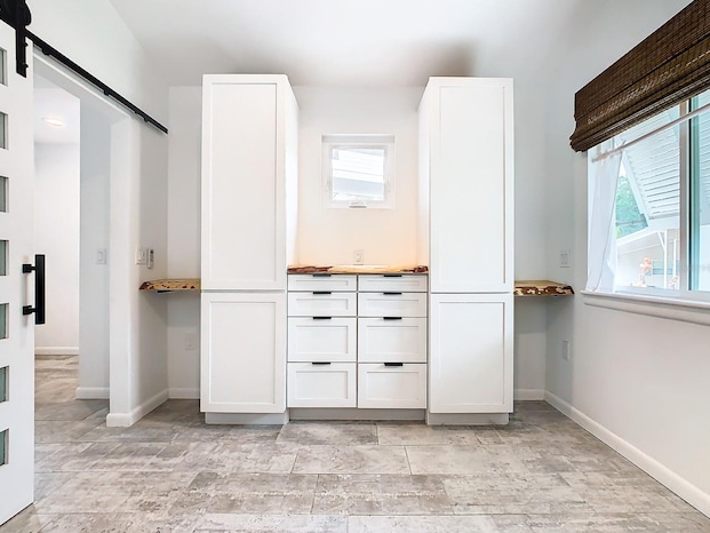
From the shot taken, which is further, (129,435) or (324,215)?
(324,215)

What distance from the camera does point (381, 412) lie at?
2548 mm

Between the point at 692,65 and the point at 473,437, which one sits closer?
the point at 692,65

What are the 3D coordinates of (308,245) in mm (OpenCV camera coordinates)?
(-358, -161, 3002)

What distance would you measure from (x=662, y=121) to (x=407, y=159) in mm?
1527

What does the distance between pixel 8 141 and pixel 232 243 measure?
1.13 meters

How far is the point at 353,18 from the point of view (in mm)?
2456

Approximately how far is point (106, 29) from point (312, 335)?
218 cm

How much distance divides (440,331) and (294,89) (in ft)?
6.79

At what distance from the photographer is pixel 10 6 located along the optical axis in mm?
1572

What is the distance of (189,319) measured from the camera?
298 centimetres

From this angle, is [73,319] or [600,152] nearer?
[600,152]

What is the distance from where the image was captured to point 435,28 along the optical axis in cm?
250

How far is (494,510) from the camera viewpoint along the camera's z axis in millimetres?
1601

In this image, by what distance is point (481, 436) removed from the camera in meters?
2.33

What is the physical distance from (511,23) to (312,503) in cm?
291

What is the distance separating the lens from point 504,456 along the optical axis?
81.1 inches

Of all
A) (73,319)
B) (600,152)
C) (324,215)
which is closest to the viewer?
(600,152)

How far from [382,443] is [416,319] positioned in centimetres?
75

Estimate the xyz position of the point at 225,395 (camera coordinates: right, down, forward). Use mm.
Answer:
(-805, 802, 2444)

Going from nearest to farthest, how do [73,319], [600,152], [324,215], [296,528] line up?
[296,528]
[600,152]
[324,215]
[73,319]

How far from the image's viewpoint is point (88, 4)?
2149 millimetres

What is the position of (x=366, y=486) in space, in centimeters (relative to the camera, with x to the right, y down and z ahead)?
(5, 100, 178)
